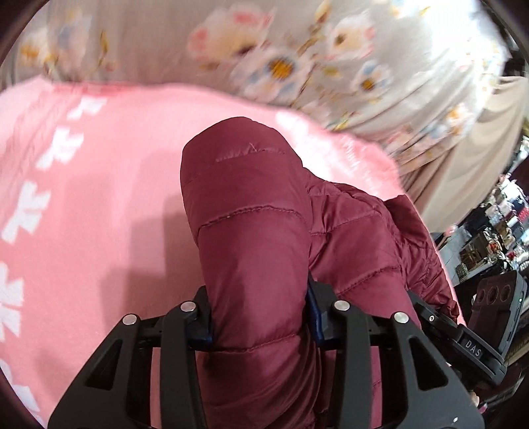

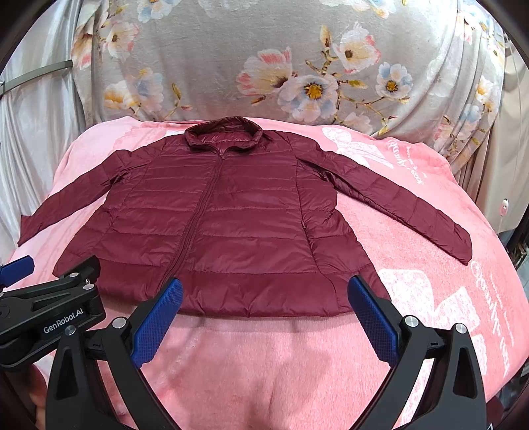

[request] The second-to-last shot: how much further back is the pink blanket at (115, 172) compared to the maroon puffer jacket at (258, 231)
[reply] 16.9 cm.
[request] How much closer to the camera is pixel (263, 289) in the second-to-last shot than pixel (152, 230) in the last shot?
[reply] 20.0 cm.
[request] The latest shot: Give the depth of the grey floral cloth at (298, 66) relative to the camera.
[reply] 50.5 cm.
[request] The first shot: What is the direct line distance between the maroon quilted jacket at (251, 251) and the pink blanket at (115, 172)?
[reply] 30.2 cm.
